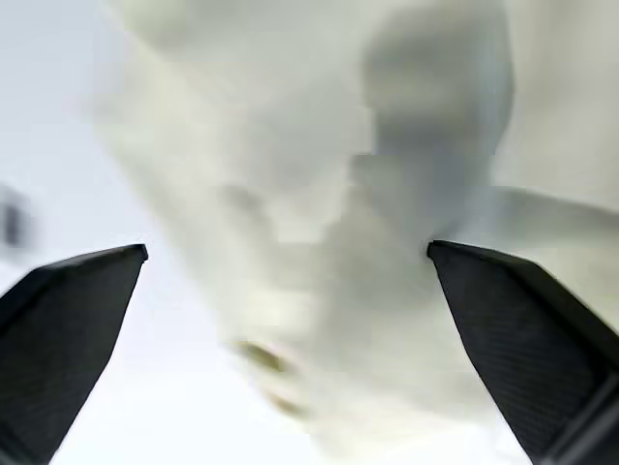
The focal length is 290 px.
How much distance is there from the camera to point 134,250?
0.312 ft

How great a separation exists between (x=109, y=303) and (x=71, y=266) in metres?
0.020

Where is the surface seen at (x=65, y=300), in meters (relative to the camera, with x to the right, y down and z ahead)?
(-0.054, 0.012, 0.064)

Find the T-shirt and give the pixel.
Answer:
[319,174]

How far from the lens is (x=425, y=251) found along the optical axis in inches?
3.80

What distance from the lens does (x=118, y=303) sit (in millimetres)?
85

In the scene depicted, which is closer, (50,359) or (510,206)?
(50,359)

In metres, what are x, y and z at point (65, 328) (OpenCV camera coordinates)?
(-0.055, 0.018, 0.065)

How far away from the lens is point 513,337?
6.2 cm

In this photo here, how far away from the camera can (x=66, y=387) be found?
0.206 feet

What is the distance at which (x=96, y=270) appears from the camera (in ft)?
0.246

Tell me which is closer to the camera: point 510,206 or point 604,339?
point 604,339

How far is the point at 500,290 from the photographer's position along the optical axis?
0.217 feet

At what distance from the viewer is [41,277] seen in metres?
0.061

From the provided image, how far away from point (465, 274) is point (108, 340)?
0.100 m

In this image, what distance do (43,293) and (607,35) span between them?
0.595ft
